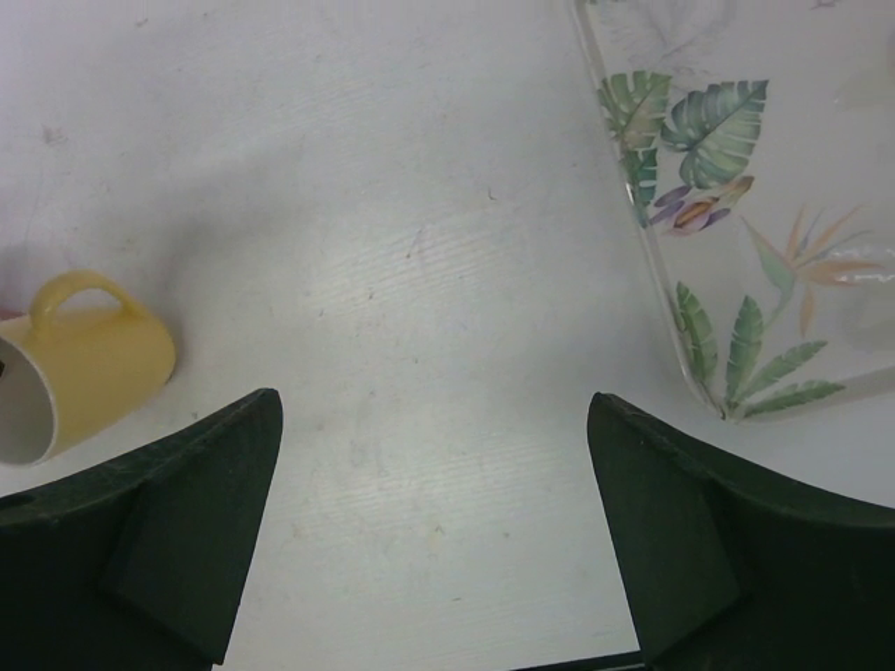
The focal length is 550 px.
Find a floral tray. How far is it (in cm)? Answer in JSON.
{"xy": [750, 108], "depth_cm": 31.5}
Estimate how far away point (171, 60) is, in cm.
36.7
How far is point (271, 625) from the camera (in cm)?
39.0
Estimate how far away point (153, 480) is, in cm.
8.4
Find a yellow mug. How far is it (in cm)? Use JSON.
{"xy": [79, 366], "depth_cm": 29.3}
